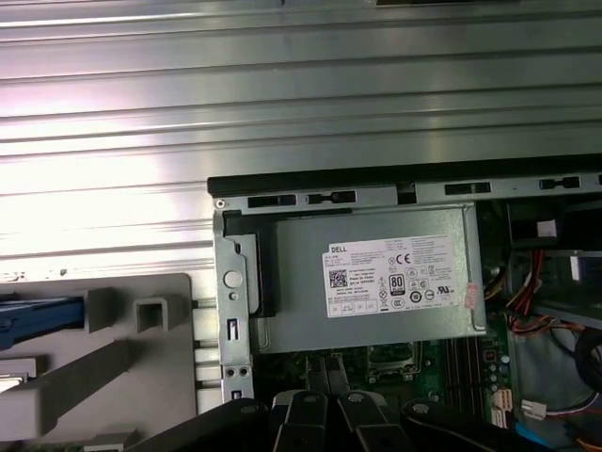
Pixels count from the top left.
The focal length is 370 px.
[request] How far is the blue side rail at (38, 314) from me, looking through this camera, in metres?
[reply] 0.271 m or so.
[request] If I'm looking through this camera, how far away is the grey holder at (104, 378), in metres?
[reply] 0.313 m from the camera.
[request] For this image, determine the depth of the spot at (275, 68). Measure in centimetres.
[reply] The spot at (275, 68) sits about 38.5 cm away.
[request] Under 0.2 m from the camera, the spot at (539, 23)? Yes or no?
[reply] No.
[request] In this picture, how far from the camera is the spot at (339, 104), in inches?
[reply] Looks like 15.1 in.
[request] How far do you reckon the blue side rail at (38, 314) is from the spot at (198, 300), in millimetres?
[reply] Around 135 mm, point to point.
